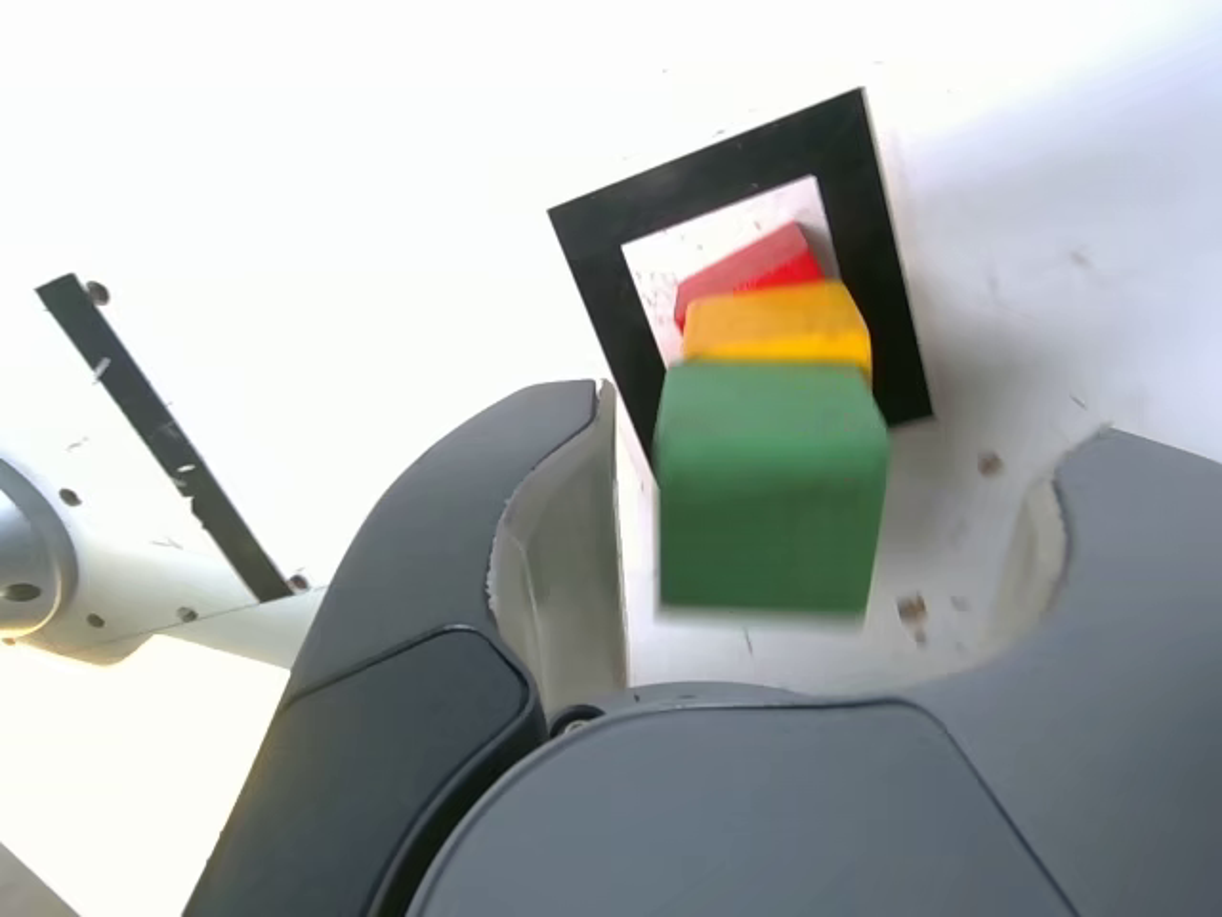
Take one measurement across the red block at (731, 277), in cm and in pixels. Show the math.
True span ≈ 3.9 cm
Opposite edges: (679, 296), (808, 250)
Span in pixels = √((808 - 679)² + (296 - 250)²) = 137 px
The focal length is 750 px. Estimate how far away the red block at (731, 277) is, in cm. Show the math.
Distance from the camera = focal length × true span / span in pixels = 750 × 3.9 / 137 = 21.4 cm
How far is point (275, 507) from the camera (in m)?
0.304
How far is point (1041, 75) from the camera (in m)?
0.199
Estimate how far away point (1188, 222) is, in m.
0.210
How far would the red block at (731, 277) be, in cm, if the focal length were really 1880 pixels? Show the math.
Distance from the camera = focal length × true span / span in pixels = 1880 × 3.9 / 137 = 53.5 cm
